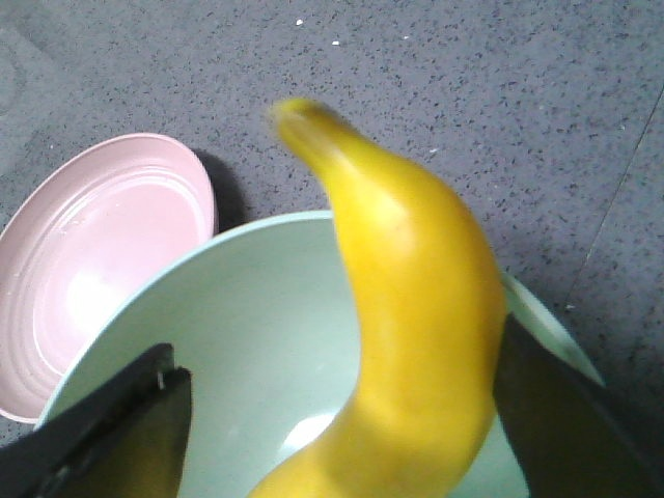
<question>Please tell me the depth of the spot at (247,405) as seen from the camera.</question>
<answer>Roughly 0.23m.</answer>
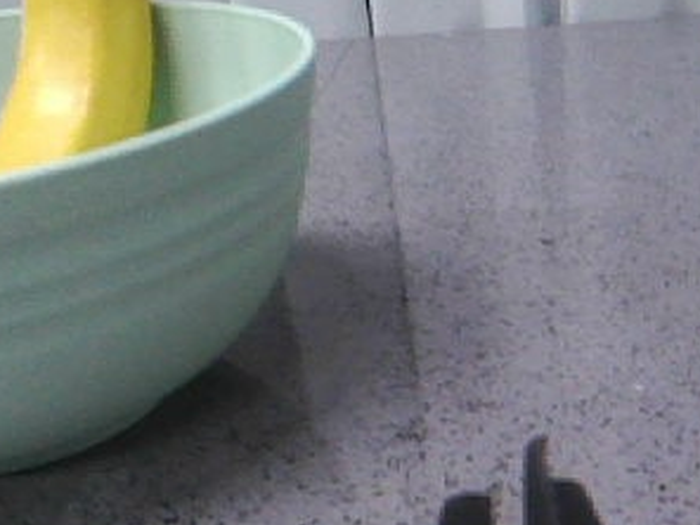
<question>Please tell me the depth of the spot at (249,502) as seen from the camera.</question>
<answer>Roughly 0.29m.</answer>
